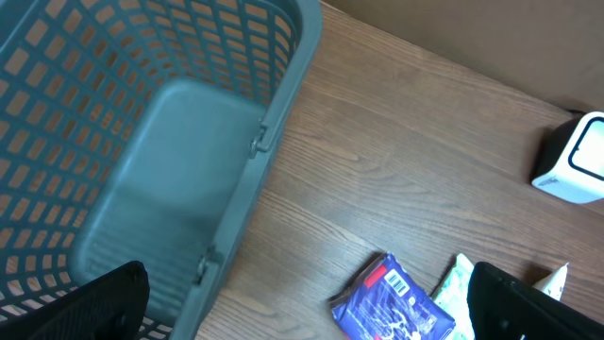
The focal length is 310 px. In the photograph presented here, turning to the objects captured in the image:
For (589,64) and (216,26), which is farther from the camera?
(589,64)

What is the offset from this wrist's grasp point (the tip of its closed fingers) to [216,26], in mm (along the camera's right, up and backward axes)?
(-103, 207, -271)

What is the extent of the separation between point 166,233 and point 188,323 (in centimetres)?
29.6

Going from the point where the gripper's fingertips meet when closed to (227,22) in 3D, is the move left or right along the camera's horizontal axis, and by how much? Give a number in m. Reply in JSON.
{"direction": "left", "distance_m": 0.085}

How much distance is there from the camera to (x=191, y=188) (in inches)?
19.31

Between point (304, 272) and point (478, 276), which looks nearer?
point (478, 276)

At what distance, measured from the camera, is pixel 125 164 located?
0.493 meters

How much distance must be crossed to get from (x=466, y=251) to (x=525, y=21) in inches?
14.41

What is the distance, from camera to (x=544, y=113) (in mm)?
552

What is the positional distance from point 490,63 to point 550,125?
0.509ft

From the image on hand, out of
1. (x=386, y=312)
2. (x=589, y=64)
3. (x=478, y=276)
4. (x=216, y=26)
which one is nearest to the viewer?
(x=478, y=276)

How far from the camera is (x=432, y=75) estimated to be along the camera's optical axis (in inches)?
22.39

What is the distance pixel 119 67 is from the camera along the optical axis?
0.424 metres

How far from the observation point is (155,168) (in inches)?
19.54

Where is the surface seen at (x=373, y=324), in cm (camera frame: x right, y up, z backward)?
(9.4, -20.5, -41.0)

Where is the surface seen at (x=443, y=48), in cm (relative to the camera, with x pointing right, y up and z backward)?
(26.1, 23.0, -56.9)

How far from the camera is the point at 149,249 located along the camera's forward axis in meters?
0.468

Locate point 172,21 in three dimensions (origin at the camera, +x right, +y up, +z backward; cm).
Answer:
(-16.6, 19.1, -38.5)

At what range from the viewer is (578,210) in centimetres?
51.2

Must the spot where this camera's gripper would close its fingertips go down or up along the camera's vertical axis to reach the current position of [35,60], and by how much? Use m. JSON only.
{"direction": "up", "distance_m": 0.148}

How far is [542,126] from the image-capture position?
0.547m

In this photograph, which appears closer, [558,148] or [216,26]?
[216,26]

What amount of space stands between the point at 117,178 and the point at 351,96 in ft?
1.370

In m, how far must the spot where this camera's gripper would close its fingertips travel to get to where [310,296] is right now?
0.415

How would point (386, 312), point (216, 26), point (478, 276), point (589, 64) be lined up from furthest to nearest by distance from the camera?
point (589, 64) > point (386, 312) > point (216, 26) > point (478, 276)

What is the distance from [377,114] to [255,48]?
26.3 cm

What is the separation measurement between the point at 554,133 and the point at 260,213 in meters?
0.517
